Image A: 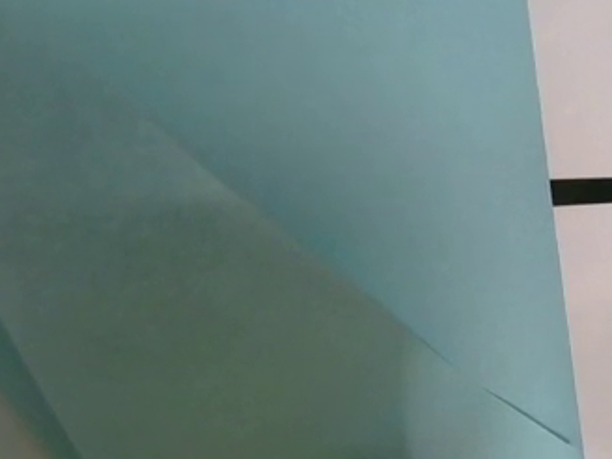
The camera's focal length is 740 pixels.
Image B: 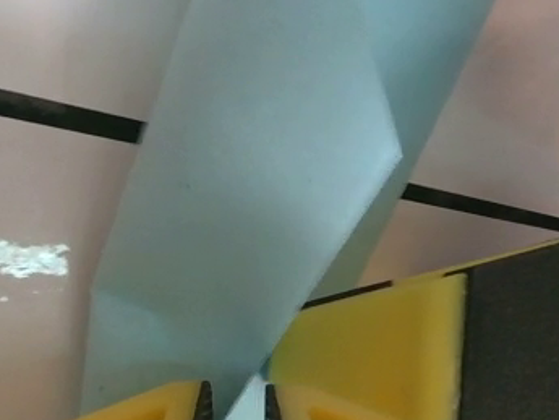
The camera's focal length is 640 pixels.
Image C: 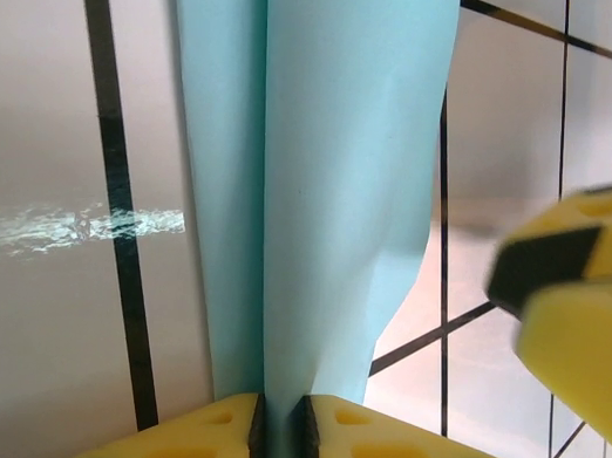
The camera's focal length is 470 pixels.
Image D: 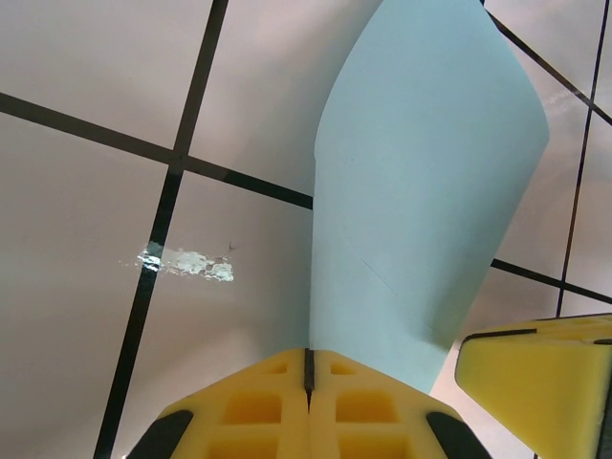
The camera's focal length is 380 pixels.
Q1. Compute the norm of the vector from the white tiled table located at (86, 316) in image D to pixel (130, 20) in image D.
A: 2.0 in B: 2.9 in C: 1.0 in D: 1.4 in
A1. B

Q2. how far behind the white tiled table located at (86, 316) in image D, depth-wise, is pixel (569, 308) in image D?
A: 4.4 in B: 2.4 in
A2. A

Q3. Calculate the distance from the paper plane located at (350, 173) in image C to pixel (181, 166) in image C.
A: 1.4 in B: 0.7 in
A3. A

